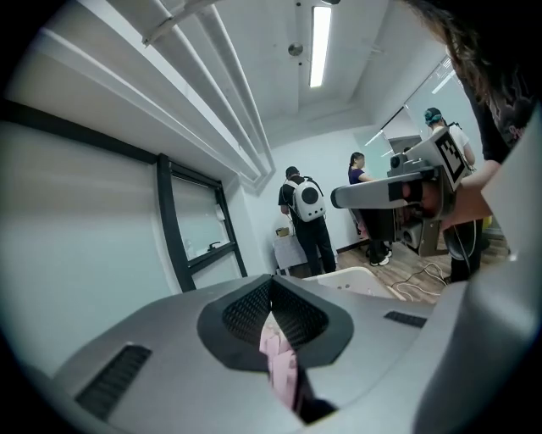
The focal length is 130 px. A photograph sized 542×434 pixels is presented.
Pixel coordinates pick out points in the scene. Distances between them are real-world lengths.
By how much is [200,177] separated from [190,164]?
197 mm

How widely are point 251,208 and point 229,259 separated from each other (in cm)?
89.2

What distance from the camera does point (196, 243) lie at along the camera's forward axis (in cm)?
104.4

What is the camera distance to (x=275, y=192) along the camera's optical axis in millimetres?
2591

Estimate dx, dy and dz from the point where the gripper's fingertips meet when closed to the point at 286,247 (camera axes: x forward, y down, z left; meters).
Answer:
(1.874, 0.482, -0.239)

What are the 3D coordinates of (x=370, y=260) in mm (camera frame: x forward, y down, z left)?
(1555, 689, -1476)

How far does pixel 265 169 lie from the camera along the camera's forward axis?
2341mm

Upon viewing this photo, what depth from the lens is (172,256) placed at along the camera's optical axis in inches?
28.61

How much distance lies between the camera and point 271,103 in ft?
6.937

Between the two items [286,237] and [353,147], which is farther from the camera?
[353,147]

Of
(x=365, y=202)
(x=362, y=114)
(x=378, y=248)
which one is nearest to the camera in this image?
(x=365, y=202)

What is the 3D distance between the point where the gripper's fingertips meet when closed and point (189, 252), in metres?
1.095

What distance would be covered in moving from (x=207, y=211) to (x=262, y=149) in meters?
1.974

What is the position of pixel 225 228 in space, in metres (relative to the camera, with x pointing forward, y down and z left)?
(1.610, 0.184, 0.594)

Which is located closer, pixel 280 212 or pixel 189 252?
pixel 189 252

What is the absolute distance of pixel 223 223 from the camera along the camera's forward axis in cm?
160.1

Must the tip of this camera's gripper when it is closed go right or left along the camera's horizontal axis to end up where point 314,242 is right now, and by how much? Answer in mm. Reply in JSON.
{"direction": "right", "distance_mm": 601}

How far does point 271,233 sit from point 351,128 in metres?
2.998

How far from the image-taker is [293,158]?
2537 millimetres

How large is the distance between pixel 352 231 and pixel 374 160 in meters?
1.665

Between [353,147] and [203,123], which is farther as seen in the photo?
[353,147]

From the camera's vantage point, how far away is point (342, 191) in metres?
0.127

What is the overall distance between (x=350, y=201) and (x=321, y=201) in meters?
1.409

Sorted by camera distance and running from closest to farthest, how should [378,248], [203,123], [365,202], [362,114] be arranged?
[365,202] → [203,123] → [378,248] → [362,114]

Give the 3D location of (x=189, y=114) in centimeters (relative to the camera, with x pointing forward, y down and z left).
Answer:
(70.2, -74.4, 60.5)

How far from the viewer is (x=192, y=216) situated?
3.582ft

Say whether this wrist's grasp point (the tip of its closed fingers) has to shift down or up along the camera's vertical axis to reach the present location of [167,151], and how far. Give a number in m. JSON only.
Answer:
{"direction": "up", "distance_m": 0.516}
